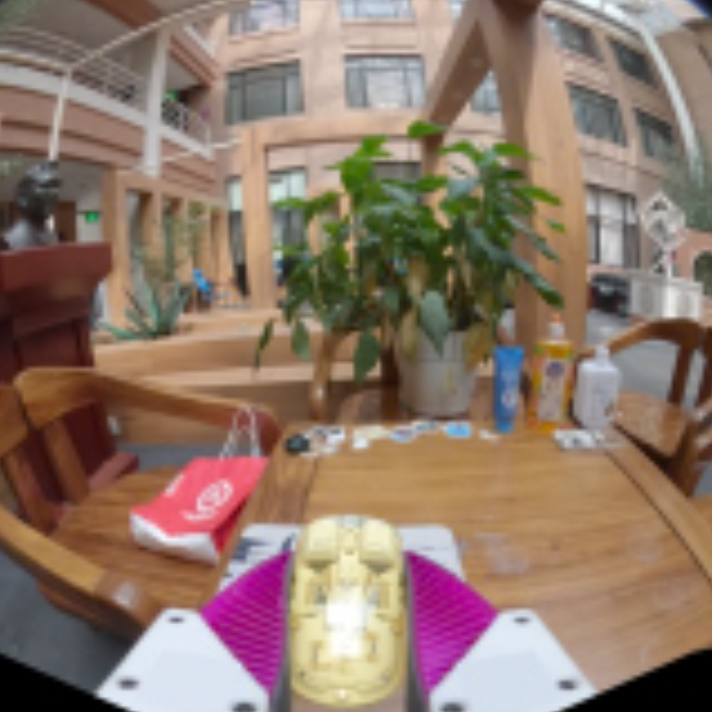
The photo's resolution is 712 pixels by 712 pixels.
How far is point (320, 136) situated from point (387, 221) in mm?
4037

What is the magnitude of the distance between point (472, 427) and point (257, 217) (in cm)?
450.9

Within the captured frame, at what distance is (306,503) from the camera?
0.508m

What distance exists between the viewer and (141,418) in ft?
6.229

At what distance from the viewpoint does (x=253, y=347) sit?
2277 mm

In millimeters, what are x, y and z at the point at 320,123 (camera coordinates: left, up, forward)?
(413, 2925, 4225)

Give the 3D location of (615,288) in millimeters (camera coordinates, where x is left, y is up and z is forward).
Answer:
(-4752, 1412, 5978)

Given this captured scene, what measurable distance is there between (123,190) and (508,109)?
5.412m

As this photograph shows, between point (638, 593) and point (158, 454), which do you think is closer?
point (638, 593)

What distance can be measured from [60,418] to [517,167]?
6.882ft

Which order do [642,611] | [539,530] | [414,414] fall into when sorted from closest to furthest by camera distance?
1. [642,611]
2. [539,530]
3. [414,414]

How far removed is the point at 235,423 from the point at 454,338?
0.626 meters

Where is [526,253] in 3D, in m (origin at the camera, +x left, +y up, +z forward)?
(-0.819, 0.521, 1.735)

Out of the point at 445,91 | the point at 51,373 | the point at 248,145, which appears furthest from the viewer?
the point at 248,145

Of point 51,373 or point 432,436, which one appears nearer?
point 432,436

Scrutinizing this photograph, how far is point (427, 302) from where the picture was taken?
0.949 metres

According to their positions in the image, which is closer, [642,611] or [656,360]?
[642,611]

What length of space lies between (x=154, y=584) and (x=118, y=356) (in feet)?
7.030

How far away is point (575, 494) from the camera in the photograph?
1.571ft

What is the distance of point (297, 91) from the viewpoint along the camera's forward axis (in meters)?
6.273

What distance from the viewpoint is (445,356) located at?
108.8 centimetres

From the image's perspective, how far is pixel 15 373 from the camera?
100.2 centimetres

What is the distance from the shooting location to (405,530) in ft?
1.442
